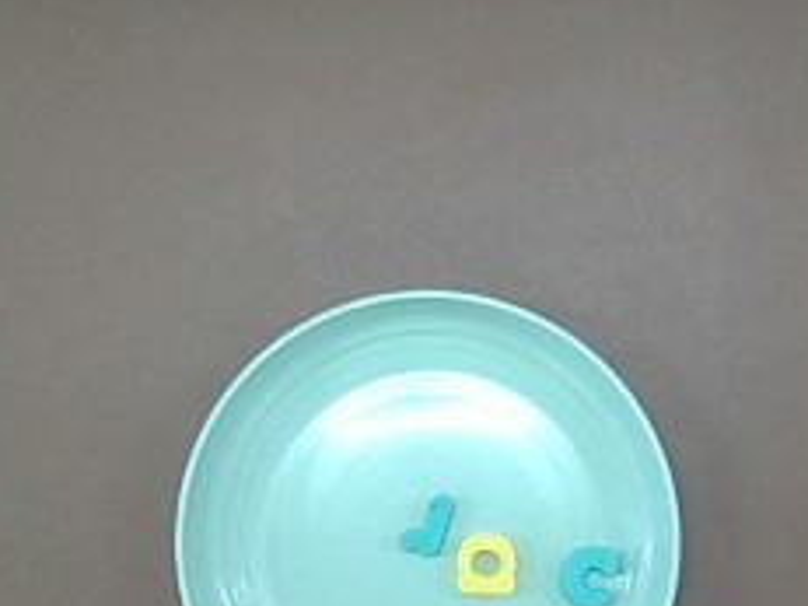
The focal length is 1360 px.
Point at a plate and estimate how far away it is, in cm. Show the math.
Location: (428, 523)
Endpoints: (176, 542), (680, 542)
Size in the image = 680 − 176 = 504 px
Physical size ≈ 19.8 cm
Distance from the camera = focal length × physical size / size in the image = 1360 × 19.8 / 504 = 53.4 cm
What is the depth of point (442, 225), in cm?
55.8
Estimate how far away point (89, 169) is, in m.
0.563
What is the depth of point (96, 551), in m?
0.559
